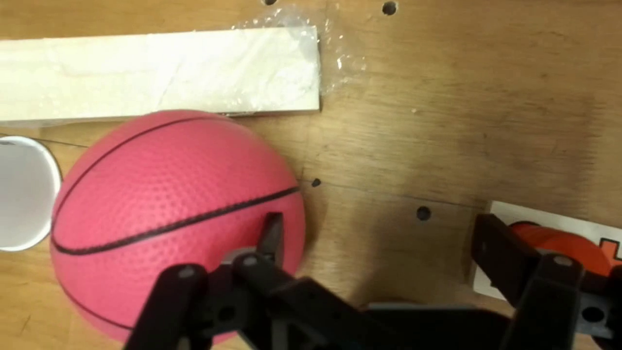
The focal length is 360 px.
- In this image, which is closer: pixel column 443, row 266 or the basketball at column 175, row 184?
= basketball at column 175, row 184
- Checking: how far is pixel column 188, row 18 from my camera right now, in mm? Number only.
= 252
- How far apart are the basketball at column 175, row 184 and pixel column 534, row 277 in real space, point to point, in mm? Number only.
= 129
